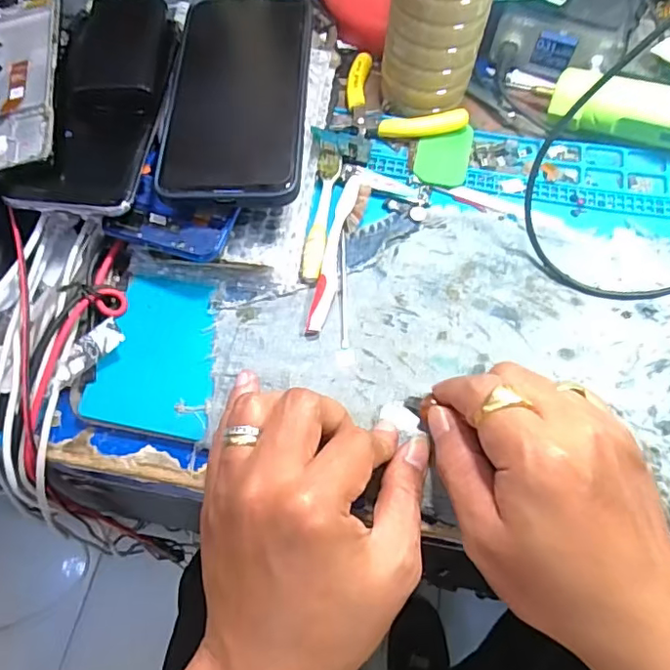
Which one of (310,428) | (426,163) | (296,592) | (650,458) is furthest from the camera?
(426,163)

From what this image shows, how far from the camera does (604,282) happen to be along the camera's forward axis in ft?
1.106

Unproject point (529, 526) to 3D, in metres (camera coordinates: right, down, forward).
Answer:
(0.076, 0.074, 0.215)

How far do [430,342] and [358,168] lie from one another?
0.414 ft

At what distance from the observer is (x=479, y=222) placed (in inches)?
13.95

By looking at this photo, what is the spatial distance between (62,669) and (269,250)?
963 millimetres

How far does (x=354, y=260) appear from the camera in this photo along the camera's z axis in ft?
1.108

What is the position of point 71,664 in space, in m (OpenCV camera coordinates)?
(-0.447, 0.560, 0.944)

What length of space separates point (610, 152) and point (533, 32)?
0.107 metres

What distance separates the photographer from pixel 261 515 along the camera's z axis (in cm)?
22.3

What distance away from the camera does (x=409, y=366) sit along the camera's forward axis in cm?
31.0

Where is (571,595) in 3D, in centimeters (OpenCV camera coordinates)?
(9.2, 10.1, 21.5)

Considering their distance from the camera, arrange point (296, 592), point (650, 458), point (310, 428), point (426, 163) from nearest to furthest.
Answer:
1. point (296, 592)
2. point (310, 428)
3. point (650, 458)
4. point (426, 163)

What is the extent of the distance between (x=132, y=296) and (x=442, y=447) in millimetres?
195

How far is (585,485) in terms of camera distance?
0.703 feet

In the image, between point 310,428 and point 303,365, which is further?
point 303,365

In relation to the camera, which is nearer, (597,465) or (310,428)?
(597,465)

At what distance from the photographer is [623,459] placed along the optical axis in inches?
9.02

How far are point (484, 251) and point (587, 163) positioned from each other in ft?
0.342

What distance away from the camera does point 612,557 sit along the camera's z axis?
0.212m

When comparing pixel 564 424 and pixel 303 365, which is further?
pixel 303 365

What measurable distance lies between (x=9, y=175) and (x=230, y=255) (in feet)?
0.431

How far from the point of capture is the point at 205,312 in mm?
320
